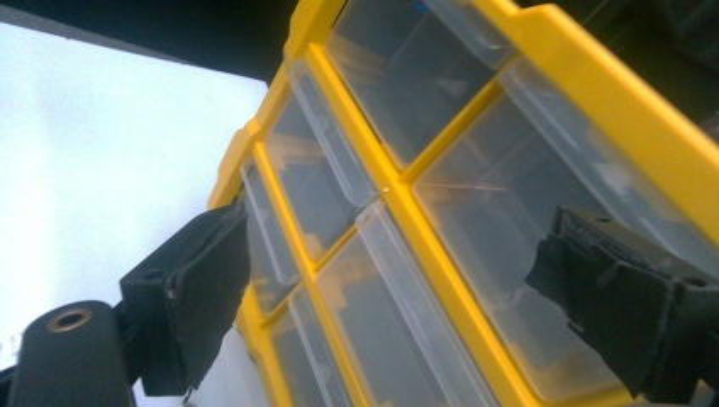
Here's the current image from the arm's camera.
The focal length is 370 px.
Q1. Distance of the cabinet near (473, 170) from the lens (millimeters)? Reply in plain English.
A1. The distance between the lens and the cabinet near (473, 170) is 167 mm.

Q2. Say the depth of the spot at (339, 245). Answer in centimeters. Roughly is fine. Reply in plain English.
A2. Seen from the camera, the spot at (339, 245) lies at a depth of 23 cm.

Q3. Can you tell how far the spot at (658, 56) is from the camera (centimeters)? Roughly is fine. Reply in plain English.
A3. In this image, the depth of the spot at (658, 56) is roughly 188 cm.

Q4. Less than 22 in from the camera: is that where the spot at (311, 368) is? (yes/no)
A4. yes

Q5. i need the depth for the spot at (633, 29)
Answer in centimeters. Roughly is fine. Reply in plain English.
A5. The z-distance from the camera to the spot at (633, 29) is 195 cm.

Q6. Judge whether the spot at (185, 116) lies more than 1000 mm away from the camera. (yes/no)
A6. no

